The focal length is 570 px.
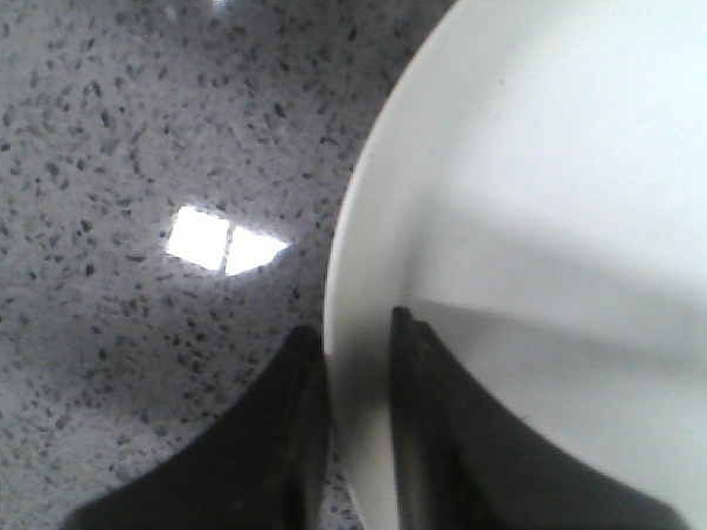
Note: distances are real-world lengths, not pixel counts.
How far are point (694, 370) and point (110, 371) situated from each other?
0.417ft

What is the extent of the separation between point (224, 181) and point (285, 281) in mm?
25

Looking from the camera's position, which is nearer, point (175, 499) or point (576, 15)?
point (175, 499)

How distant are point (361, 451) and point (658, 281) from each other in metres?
0.072

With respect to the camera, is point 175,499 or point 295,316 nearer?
point 175,499

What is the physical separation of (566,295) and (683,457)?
1.78 inches

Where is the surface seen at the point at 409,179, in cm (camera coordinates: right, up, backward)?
(1.1, 1.7, -11.5)

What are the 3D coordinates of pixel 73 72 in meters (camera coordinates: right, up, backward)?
(-0.058, 0.039, -0.117)

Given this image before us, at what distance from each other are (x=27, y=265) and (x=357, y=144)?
0.075 metres

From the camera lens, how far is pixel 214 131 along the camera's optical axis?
0.119 m

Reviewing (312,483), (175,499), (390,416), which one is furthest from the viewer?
(390,416)

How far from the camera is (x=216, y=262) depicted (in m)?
0.124

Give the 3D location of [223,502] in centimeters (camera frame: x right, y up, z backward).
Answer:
(-1.3, -2.4, -6.0)

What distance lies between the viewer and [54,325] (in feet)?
0.417

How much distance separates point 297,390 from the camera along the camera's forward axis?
0.300ft

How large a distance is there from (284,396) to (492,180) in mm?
62

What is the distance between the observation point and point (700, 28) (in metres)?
0.112

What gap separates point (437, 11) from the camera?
113 mm

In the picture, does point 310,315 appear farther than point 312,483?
Yes

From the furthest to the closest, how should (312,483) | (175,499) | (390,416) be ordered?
(390,416) → (312,483) → (175,499)

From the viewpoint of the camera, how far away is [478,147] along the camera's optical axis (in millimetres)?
117

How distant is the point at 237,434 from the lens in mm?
78

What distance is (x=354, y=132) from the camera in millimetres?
118
